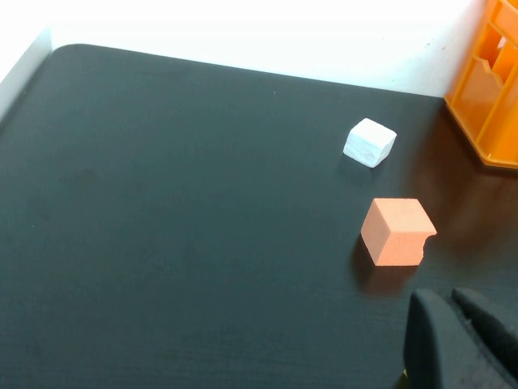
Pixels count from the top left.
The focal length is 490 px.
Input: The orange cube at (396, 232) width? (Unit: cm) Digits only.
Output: 5.8
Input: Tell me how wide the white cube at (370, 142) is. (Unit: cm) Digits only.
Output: 4.4
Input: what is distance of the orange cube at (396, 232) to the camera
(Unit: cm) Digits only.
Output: 34.7
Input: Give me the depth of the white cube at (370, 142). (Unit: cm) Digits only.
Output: 46.0
